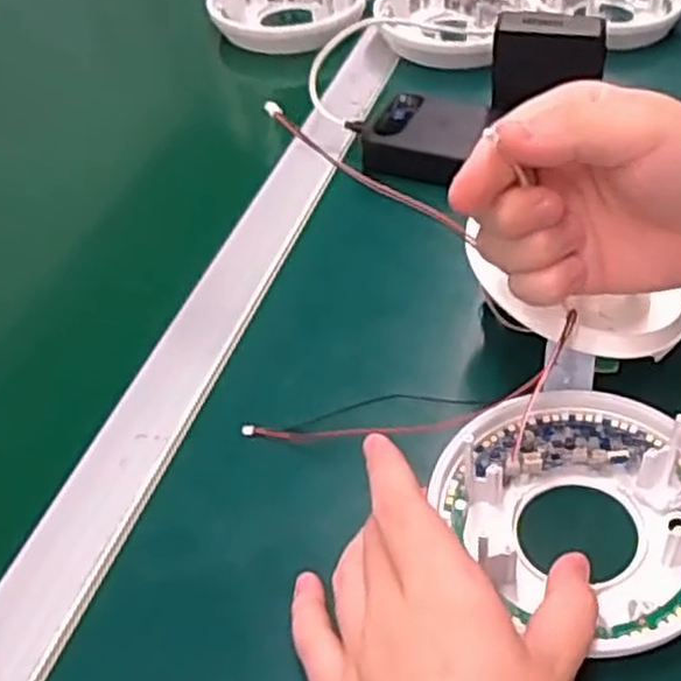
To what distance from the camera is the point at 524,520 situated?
368 millimetres

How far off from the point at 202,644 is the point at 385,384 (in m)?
0.163

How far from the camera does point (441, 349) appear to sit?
463 mm

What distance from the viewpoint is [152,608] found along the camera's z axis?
0.363m

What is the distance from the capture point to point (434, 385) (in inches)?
17.45

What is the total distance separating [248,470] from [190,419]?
46 millimetres

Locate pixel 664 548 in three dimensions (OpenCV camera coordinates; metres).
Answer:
(0.144, 0.093, 0.347)

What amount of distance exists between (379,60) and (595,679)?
0.535m

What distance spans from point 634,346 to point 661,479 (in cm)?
6.6

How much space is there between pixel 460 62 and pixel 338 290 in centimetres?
27.3

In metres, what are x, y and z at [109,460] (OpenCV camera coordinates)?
(-0.108, 0.059, 0.425)

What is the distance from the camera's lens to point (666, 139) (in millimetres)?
314

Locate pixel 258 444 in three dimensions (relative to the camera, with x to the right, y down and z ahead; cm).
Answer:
(-3.8, 5.3, 42.3)

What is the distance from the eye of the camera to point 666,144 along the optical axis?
31.3 cm

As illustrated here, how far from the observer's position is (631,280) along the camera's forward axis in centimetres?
36.1

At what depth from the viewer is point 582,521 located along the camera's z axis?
366mm

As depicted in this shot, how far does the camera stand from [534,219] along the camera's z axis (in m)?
0.330

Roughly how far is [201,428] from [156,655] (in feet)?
0.390
